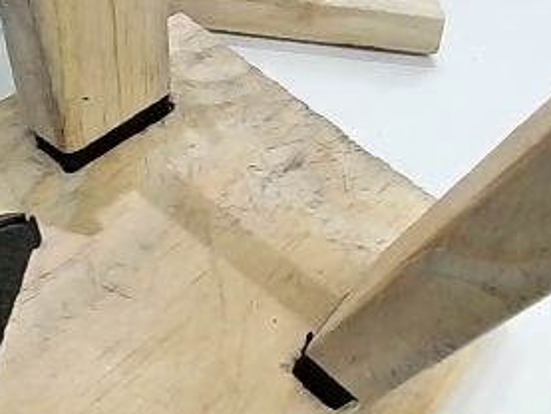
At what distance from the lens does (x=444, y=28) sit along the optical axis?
0.263 metres

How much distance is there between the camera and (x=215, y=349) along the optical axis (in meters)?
0.157

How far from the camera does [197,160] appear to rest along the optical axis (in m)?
0.196

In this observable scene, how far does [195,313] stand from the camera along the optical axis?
0.163 meters

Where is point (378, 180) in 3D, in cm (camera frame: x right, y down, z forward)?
(3.4, -0.9, 19.7)

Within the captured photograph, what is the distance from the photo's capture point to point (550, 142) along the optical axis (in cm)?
7.0

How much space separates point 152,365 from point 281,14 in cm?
14.3

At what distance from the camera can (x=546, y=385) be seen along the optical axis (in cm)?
16.7

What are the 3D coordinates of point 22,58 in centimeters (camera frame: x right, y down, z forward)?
(-6.8, -4.0, 17.1)

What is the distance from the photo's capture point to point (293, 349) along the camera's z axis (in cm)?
15.8

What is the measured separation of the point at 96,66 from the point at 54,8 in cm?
2.2

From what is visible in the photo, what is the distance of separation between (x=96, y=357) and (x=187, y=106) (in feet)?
0.301

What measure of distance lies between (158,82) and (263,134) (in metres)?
0.038

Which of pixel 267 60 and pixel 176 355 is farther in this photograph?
pixel 267 60

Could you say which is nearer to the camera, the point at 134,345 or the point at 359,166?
the point at 134,345

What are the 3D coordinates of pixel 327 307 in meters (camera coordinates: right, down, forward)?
(0.014, 0.028, 0.167)

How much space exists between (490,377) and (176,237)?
9.8 centimetres

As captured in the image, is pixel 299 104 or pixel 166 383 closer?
pixel 166 383

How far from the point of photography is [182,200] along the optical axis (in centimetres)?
18.6

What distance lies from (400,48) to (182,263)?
0.449 ft

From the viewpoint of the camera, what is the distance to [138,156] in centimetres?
19.5
